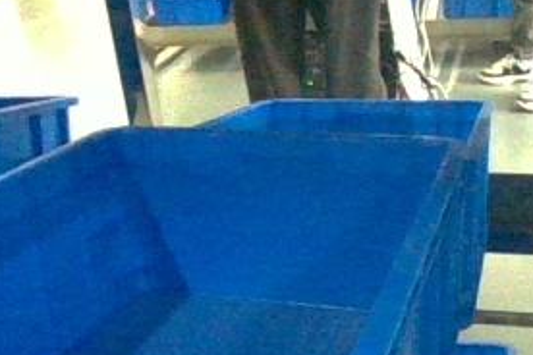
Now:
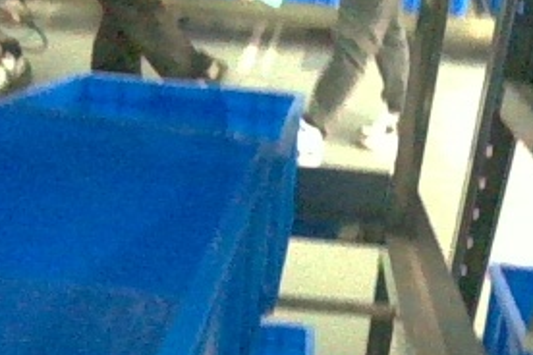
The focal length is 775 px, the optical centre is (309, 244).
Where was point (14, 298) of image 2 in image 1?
[212, 314]
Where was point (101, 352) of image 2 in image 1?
out of view
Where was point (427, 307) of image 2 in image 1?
out of view
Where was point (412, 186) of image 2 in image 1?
out of view
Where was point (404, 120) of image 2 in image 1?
out of view
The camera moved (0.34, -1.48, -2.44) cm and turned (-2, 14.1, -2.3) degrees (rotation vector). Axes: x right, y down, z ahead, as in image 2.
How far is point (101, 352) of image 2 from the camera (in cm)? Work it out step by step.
Same point in image 1: out of view, so can't triangulate
Depth by eye ~ 62.6 cm
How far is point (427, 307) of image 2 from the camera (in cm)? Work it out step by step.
Same point in image 1: out of view, so can't triangulate
Depth by eye ~ 86.2 cm
